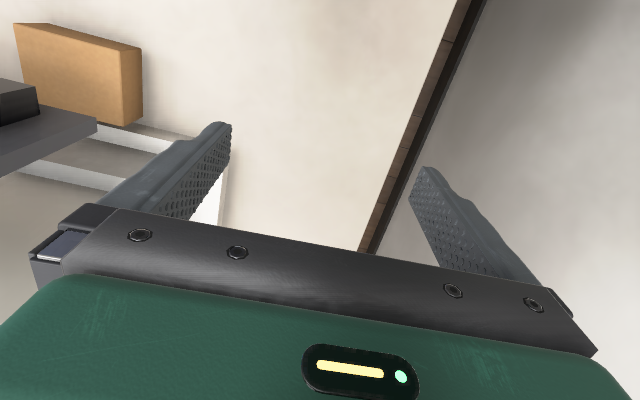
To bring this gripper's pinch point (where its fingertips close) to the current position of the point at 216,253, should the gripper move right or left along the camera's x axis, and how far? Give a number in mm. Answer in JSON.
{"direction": "left", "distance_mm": 25}

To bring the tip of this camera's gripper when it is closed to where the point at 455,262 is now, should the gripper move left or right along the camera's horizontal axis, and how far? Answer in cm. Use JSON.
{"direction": "right", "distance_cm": 5.3}

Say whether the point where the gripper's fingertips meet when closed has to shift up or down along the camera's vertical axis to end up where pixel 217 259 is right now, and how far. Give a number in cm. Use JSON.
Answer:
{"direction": "down", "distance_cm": 3.4}

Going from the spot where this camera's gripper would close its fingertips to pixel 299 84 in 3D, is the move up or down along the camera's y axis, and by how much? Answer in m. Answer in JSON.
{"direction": "up", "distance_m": 0.114}

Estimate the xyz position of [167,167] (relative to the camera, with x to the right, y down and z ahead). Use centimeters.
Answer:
(-5.6, -1.2, 11.5)

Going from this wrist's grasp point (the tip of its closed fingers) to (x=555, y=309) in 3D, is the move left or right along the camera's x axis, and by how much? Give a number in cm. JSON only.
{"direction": "right", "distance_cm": 5.4}

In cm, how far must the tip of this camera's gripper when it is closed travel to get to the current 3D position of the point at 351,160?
23.3

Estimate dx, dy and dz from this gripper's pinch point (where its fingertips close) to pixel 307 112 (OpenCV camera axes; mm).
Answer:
(-18, -86, 198)

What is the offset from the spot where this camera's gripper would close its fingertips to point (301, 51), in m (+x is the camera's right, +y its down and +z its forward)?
(-0.024, -0.145, 0.165)

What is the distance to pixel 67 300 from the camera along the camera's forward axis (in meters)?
0.049

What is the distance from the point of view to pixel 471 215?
0.447ft

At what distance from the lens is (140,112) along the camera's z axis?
1.239 feet

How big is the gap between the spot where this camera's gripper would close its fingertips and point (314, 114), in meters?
0.216

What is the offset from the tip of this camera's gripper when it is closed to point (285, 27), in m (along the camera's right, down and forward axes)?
(-0.040, -0.166, 0.154)

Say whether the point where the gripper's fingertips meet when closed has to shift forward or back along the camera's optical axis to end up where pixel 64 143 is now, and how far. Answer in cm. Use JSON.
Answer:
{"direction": "forward", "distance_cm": 5.4}

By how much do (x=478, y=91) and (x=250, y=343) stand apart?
972mm

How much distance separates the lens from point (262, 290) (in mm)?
61

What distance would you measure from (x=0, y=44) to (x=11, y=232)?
0.250 metres

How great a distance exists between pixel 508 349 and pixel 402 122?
35.6 cm

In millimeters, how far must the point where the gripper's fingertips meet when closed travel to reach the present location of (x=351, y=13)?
231
